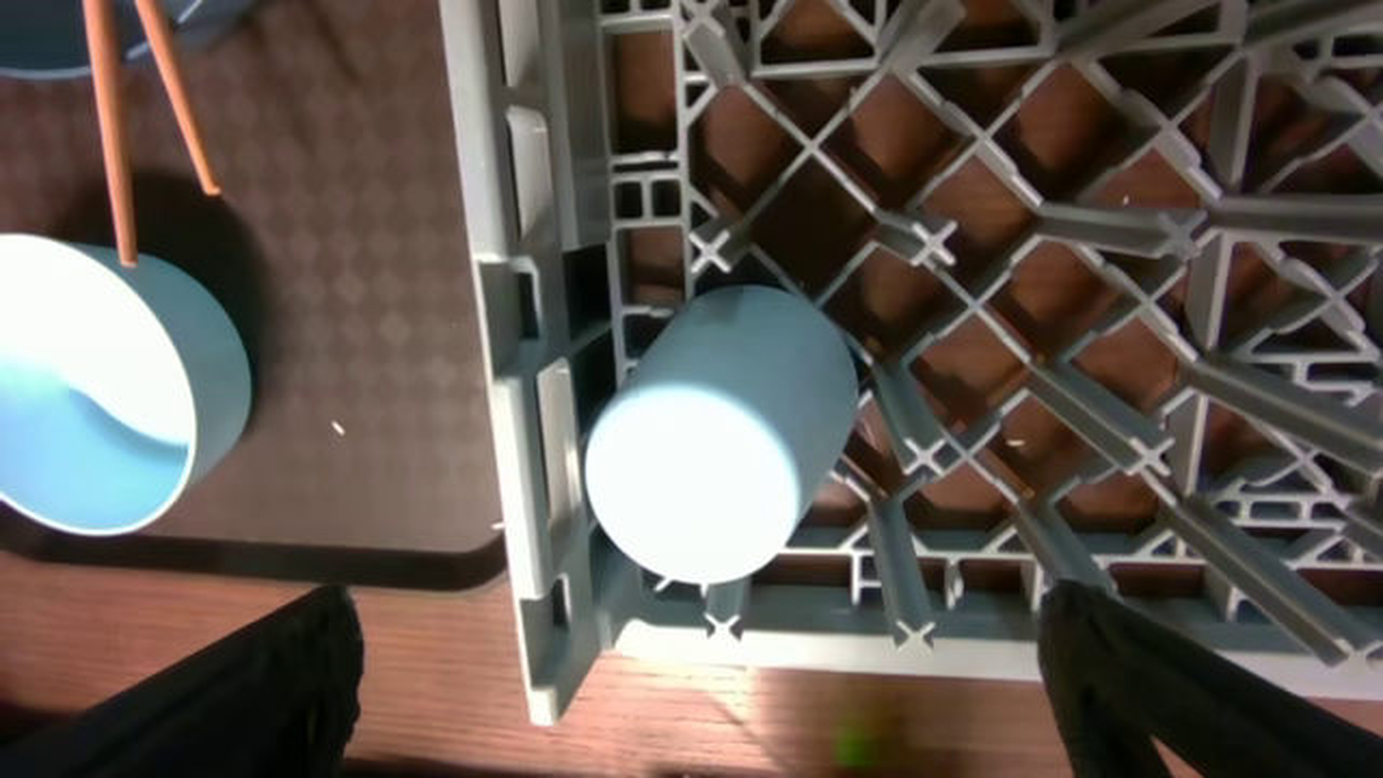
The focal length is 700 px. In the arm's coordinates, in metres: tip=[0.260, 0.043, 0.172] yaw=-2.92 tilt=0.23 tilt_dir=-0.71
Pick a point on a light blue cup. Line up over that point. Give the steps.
Light blue cup: pixel (724, 433)
Spot straight below the gripper: (730, 454)
Gap right in the picture ≈ -0.002 m
Gap up in the picture ≈ 0.006 m
Picture right, in the arm's axes = (cos(yaw), sin(yaw)) = (cos(-2.92), sin(-2.92)) = (-0.976, -0.220)
Picture up, in the arm's axes = (-sin(yaw), cos(yaw)) = (0.220, -0.976)
Move = gap right × picture right + gap up × picture up = -0.002 × (-0.976, -0.220) + 0.006 × (0.220, -0.976) = (0.003, -0.005) m
Target = tip + move = (0.260, 0.043) + (0.003, -0.005) = (0.263, 0.038) m
Length of the move = √(0.003² + (-0.005)²) = 0.006 m
Lined up before moving (within 0.02 m)? 0.006 < 0.02, so yes
